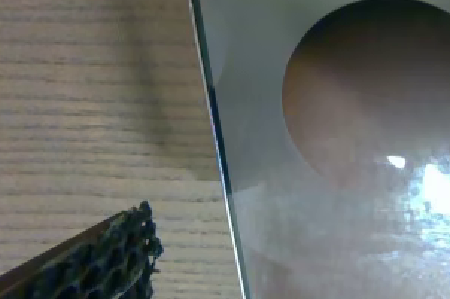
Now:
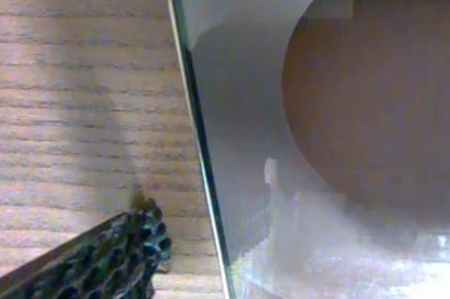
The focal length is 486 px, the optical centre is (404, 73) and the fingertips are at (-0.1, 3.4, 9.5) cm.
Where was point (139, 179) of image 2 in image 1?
[165, 172]
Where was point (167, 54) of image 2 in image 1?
[195, 72]
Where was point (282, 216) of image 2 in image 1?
[283, 200]
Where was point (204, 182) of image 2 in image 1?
[221, 173]
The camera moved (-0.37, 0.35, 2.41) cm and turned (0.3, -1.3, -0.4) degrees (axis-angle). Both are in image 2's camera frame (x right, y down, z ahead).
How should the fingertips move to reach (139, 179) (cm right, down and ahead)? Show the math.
In image 1: (165, 172)
Lens distortion: small
Without the rotation = (165, 172) rotated by (-0.3, 1.3, 0.4) degrees = (178, 172)
Disparity in x = 178 - 139 = 39 px
Pixels from centre = 178 - 404 = -226 px
Depth = (focal length × move right - pixels from centre × move ahead) / disparity = (486 × (-0.37) - (-226) × 2.41) / 39 = (-179.82 - (-544.66)) / 39 = 364.84 / 39 = 9.4 cm
Right of the camera = (x - centre x) × depth / focal length = (139 - 404) × 9.4 / 486 = -5.1 cm
Down from the camera = (y - centre y) × depth / focal length = (179 - 73) × 9.4 / 486 = 2.1 cm
Offset = (right, down, depth) - fingertips = (-5.1, 2.1, 9.4) - (-0.1, 3.4, 9.5) = (-5.0, -1.3, -0.1) cm
If I closed now, would that point be between the fingertips? no
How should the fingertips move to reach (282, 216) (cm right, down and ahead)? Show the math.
In image 1: (283, 200)
Lens distortion: small
Without the rotation = (283, 200) rotated by (-0.3, 1.3, 0.4) degrees = (294, 201)
Disparity in y = 201 - 216 = -15 px
Pixels from centre = 201 - 73 = 128 px
Depth = (focal length × move down - pixels from centre × move ahead) / disparity = (486 × 0.35 - 128 × 2.41) / (-15) = (170.1 - 308.48) / (-15) = -138.38 / (-15) = 9.2 cm
Right of the camera = (x - centre x) × depth / focal length = (282 - 404) × 9.2 / 486 = -2.3 cm
Down from the camera = (y - centre y) × depth / focal length = (216 - 73) × 9.2 / 486 = 2.7 cm
Offset = (right, down, depth) - fingertips = (-2.3, 2.7, 9.2) - (-0.1, 3.4, 9.5) = (-2.2, -0.7, -0.3) cm
If I closed now, would that point be between the fingertips? maybe
